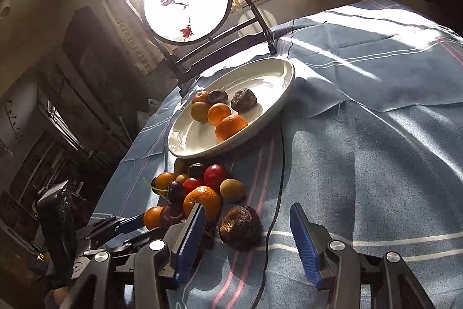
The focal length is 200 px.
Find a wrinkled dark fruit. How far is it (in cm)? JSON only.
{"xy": [240, 227], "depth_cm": 16.3}
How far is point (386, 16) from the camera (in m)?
0.322
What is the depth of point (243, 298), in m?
0.128
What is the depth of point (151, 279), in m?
0.055
